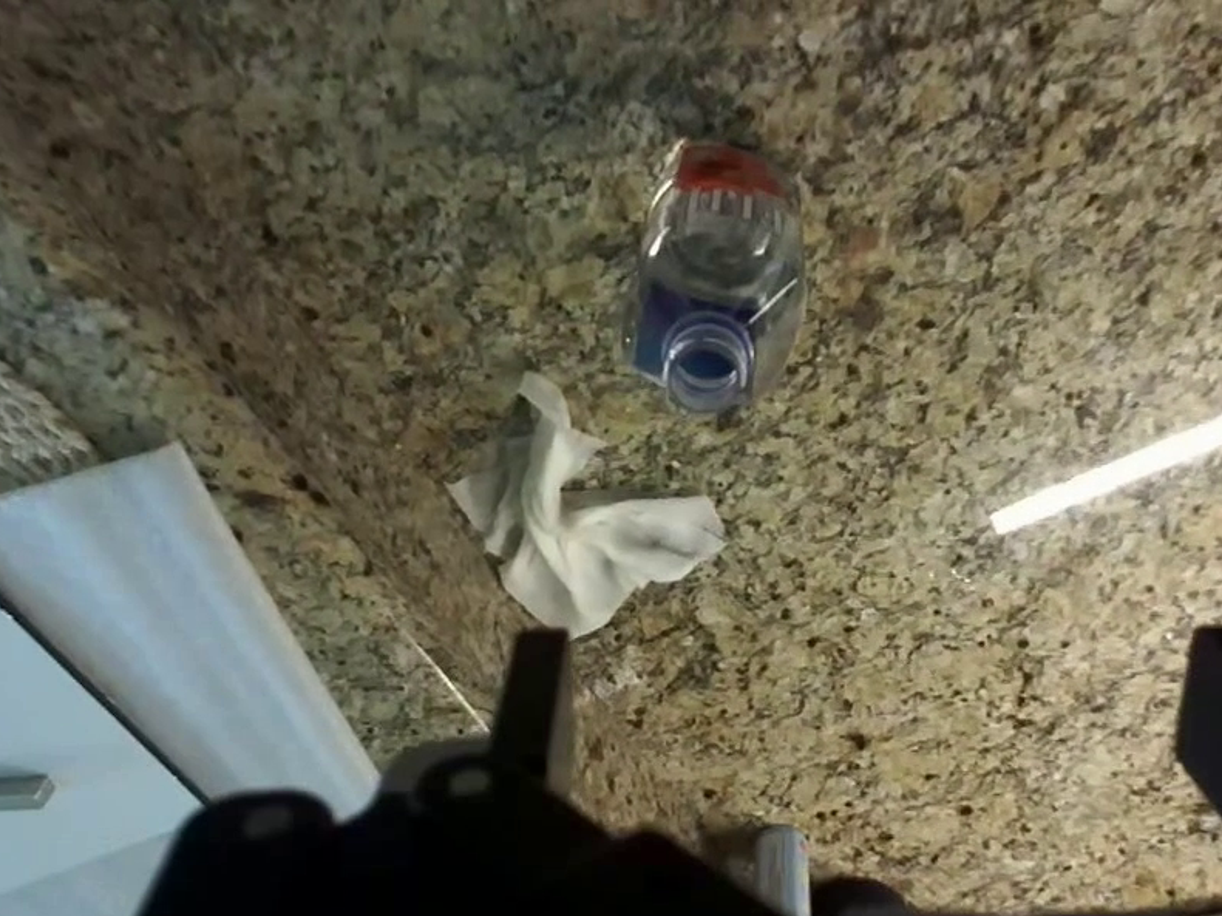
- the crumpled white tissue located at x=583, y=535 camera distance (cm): 60.5
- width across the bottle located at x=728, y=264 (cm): 7.0
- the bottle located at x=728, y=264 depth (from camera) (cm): 43.7
